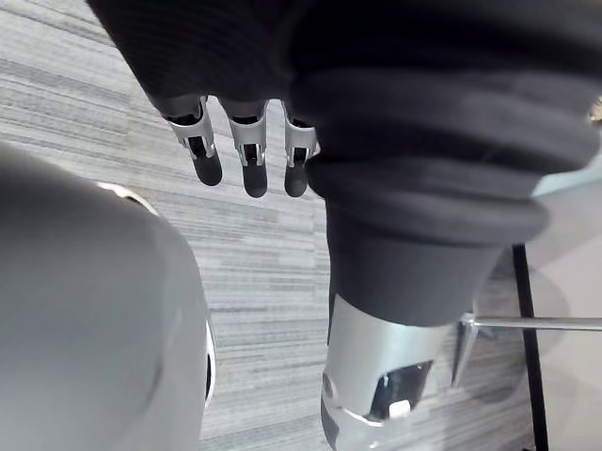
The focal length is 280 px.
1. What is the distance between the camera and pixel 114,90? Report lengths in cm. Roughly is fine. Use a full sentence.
From the viewpoint of this photo, pixel 114,90 is 52 centimeters away.
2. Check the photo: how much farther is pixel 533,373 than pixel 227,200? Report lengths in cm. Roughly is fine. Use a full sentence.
Relative to the camera, pixel 533,373 is deeper than pixel 227,200 by 57 centimeters.
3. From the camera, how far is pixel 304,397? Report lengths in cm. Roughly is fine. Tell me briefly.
From the lens, pixel 304,397 is about 63 centimeters away.
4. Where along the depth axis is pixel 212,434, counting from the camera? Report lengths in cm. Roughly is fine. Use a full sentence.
As far as I can tell, pixel 212,434 is 52 centimeters from the camera.
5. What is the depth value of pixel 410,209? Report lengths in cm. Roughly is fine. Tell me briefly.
Looking through the camera, pixel 410,209 is about 6 centimeters away.
